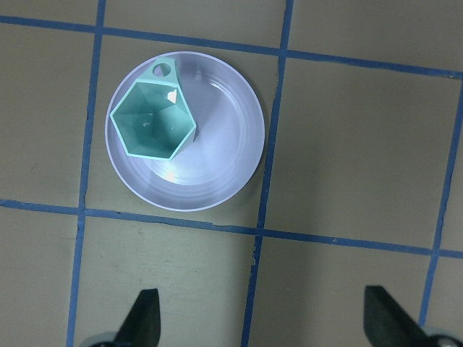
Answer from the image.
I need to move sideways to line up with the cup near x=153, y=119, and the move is 120 mm to the left.
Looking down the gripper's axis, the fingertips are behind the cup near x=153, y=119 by 292 mm.
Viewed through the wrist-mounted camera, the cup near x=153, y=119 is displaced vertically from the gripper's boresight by 98 mm up.
